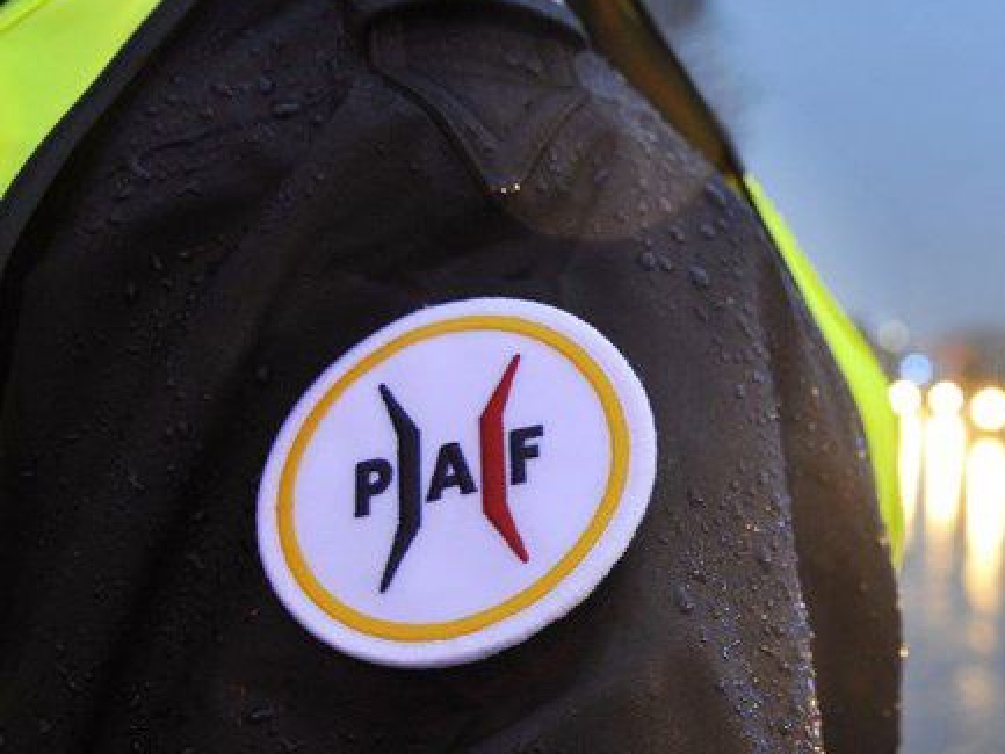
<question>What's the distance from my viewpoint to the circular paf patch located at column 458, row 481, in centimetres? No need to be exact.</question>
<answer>52 centimetres</answer>
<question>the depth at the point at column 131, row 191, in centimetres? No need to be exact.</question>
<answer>56 centimetres</answer>
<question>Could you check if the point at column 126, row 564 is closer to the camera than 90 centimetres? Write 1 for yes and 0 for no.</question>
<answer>1</answer>
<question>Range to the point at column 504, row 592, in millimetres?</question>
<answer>514 millimetres</answer>
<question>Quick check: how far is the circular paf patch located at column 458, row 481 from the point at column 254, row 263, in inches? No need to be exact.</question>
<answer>3 inches</answer>
